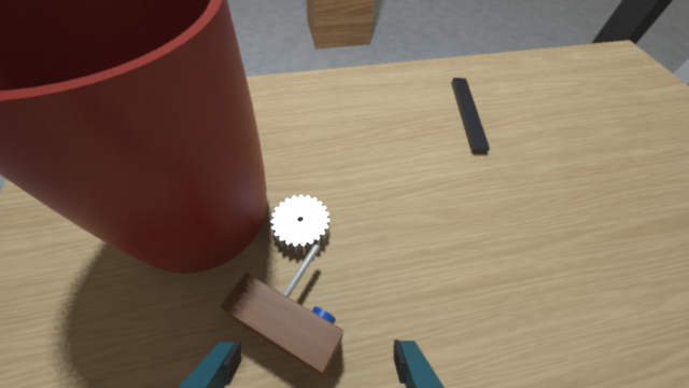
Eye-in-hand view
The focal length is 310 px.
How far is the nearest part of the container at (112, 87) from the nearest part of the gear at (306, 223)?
0.7cm
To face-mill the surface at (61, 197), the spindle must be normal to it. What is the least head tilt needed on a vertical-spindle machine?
89 deg
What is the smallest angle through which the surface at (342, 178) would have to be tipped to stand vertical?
90 deg
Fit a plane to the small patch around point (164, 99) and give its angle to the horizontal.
90 deg
